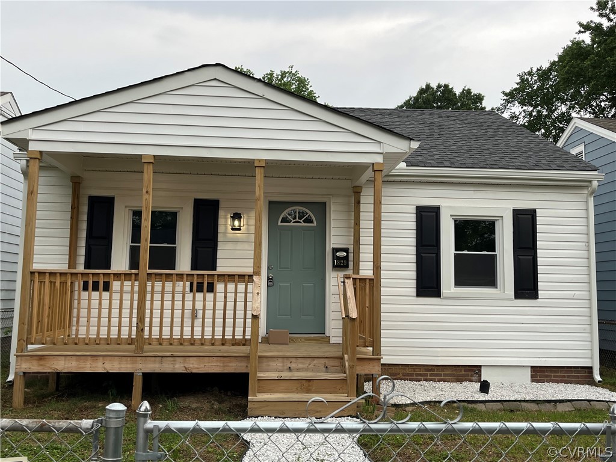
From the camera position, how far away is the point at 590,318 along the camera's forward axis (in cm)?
751

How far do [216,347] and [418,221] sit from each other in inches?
138

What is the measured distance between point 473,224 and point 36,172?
605 cm

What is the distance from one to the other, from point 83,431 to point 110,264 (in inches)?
231

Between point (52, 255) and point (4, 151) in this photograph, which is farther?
point (4, 151)

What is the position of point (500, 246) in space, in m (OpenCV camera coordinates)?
(2.95, 0.24, 7.55)

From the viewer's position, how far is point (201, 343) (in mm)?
5707

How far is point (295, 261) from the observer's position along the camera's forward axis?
7.48 meters

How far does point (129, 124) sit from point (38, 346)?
342 cm

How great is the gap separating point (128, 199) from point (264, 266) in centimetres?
223

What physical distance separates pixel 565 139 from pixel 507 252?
6480 mm

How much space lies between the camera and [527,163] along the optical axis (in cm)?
772

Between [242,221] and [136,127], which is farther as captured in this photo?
[242,221]

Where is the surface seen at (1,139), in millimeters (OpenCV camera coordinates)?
(-6257, -1860, 10062)

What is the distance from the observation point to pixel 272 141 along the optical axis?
5863 millimetres

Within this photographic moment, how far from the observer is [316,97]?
26.5 m

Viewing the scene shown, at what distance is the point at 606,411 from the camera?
605 cm

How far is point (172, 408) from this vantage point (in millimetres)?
5457

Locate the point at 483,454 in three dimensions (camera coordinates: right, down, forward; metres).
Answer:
(1.54, 1.96, 4.32)

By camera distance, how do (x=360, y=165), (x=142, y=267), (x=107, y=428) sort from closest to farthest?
(x=107, y=428)
(x=142, y=267)
(x=360, y=165)

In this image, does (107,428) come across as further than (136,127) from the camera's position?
No

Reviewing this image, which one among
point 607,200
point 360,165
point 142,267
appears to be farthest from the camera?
point 607,200

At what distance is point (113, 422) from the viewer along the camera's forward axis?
5.08ft
